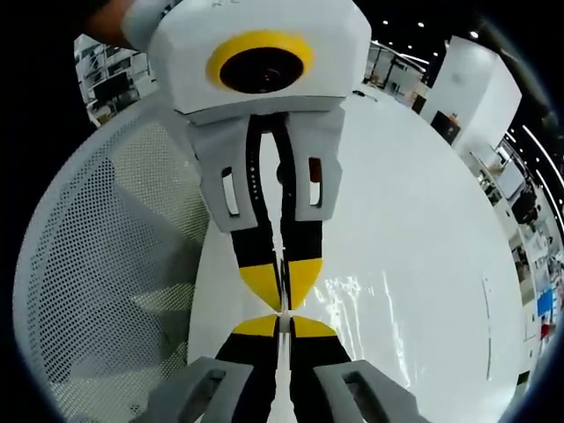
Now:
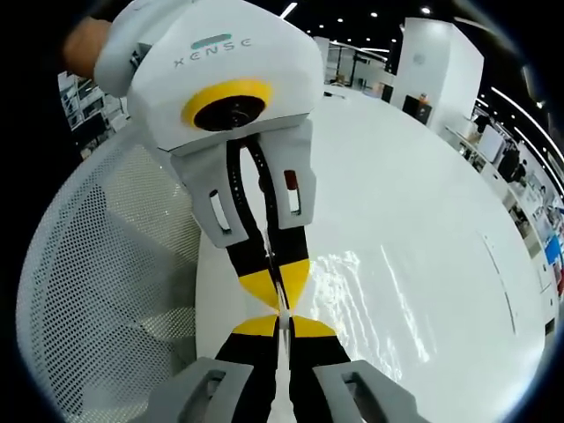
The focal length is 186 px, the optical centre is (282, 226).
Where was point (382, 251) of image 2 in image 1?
[386, 278]
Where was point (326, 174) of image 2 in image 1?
[346, 183]
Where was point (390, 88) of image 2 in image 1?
[423, 100]
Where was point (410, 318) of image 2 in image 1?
[396, 349]
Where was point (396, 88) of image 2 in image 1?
[428, 101]
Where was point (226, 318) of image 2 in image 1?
[220, 321]
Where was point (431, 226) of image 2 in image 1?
[438, 258]
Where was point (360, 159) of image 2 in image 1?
[383, 171]
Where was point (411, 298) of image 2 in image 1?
[403, 330]
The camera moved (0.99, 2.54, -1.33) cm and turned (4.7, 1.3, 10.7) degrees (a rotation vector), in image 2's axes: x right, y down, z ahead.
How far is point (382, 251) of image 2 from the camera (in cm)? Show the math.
In image 1: (386, 278)
Lens distortion: too large to triangulate
Depth by eye ≈ 22.2 cm
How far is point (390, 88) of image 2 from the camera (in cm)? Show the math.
In image 1: (423, 100)
Lens distortion: too large to triangulate
Depth by eye ≈ 199.1 cm
